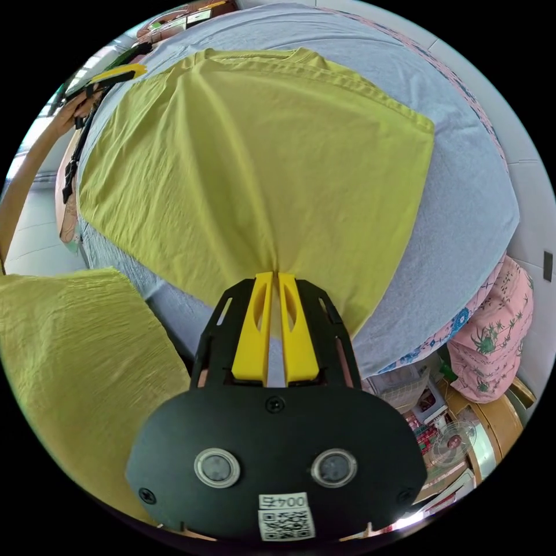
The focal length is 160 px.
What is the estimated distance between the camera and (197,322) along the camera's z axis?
19.2cm

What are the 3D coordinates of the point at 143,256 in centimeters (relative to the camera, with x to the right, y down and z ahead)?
(-17.8, -3.2, 16.6)

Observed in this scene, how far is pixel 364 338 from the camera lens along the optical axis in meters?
0.172

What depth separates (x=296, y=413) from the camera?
0.137 feet

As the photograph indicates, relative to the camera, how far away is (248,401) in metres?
0.045

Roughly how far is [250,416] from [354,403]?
3.5cm

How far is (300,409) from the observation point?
43mm

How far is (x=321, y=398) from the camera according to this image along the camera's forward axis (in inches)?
1.81

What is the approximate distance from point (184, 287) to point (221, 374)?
0.148 metres

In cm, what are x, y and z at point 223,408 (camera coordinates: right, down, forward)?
(-1.9, 4.2, 4.2)

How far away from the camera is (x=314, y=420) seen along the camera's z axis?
40 mm

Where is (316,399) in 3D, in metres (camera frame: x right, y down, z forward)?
(0.013, 0.040, 0.046)

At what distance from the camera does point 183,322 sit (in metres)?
0.196

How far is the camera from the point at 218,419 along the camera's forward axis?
0.128 ft
